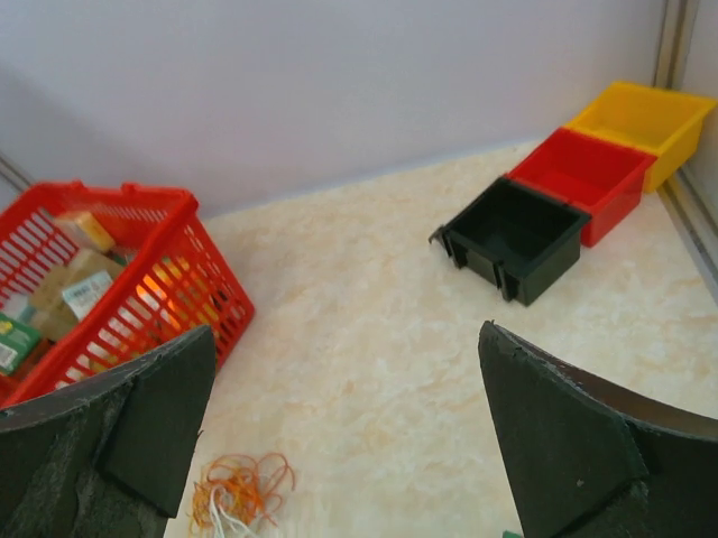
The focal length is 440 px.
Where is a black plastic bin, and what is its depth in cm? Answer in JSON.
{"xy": [514, 235], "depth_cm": 62.5}
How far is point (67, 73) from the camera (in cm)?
74.5
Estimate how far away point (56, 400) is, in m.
0.082
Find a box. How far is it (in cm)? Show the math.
Position in the image: (595, 174)
Edges: (549, 137), (630, 210)
Apparent size = √((630 − 549)² + (210 − 137)²) = 109 px
Physical size ≈ 15.7 cm
Distance = focal length × physical size / apparent size = 440 × 15.7 / 109 = 63.4 cm
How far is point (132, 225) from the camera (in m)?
0.691
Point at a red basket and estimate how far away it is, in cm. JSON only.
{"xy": [177, 286], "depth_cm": 55.9}
